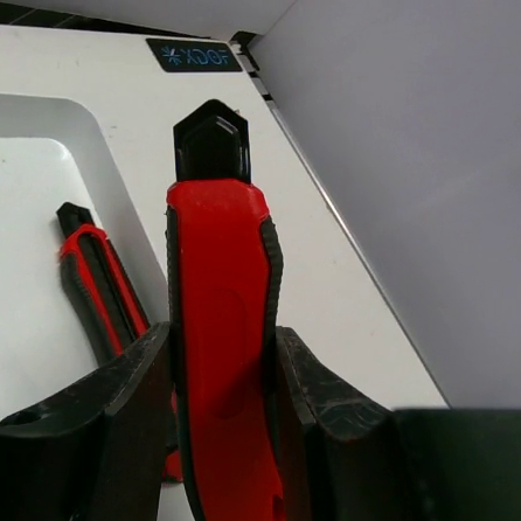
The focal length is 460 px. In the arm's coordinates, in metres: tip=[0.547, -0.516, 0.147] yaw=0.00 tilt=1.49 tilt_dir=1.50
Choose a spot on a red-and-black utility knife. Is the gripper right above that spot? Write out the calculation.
Red-and-black utility knife: at (217, 293)
Spot straight below the gripper: (224, 336)
Gap right in the picture: about -0.017 m
Gap up in the picture: about 0.000 m
Picture right, in the arm's axes = (cos(yaw), sin(yaw)) = (cos(0.00), sin(0.00)) = (1.000, 0.000)
Picture up, in the arm's axes = (-sin(yaw), cos(yaw)) = (0.000, 1.000)
Move = gap right * picture right + gap up * picture up = -0.017 * (1.000, 0.000) + 0.000 * (0.000, 1.000) = (-0.017, 0.000) m
Target = tip + move = (0.547, -0.516) + (-0.017, 0.000) = (0.530, -0.516) m
Distance to move = sqrt((-0.017)^2 + 0.000^2) = 0.017 m
Lined up (within 0.02 m)? 0.017 < 0.02, so yes
